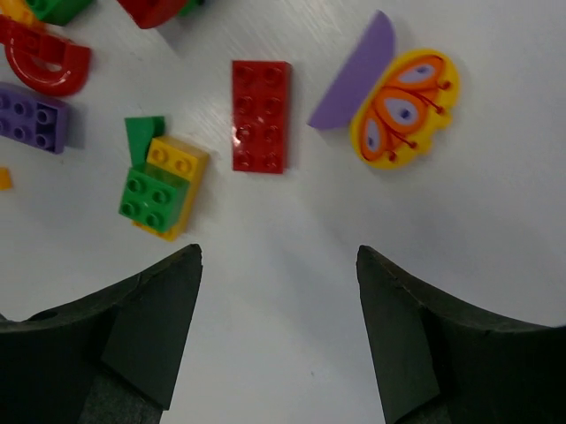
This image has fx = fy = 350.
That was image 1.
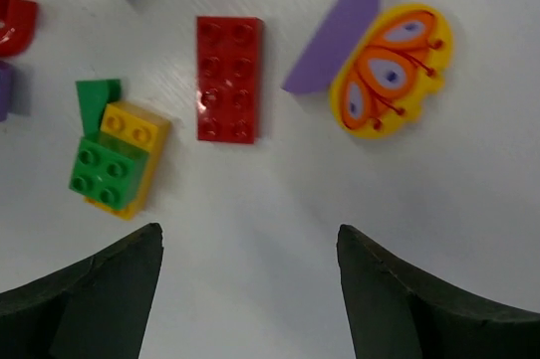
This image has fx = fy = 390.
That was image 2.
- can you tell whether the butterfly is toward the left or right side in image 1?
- Right.
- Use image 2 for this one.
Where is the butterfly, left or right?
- Right.
